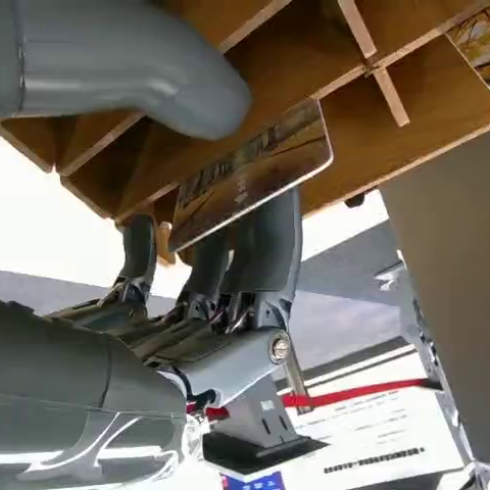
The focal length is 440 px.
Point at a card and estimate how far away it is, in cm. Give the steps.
Pixel: (254, 174)
Edge pixels: (173, 215), (326, 128)
Size in pixels = √((326 − 173)² + (215 − 128)²) = 176 px
Real size ≈ 5.4 cm
Distance from the camera = focal length × real size ÷ size in pixels = 440 × 5.4 ÷ 176 = 13.5 cm
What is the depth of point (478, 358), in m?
0.237
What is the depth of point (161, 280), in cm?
53.7
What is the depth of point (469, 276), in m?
0.259
